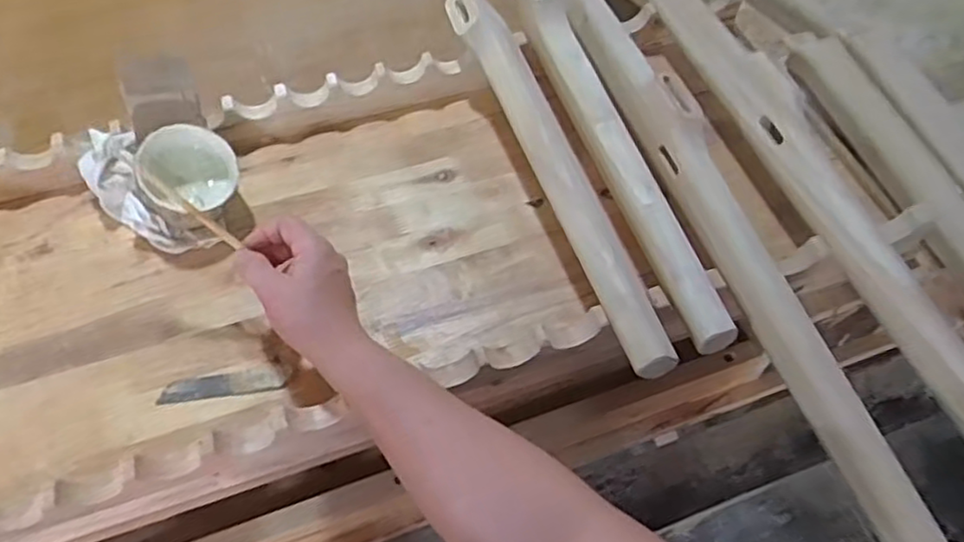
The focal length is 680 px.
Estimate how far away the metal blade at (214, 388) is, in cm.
54.1
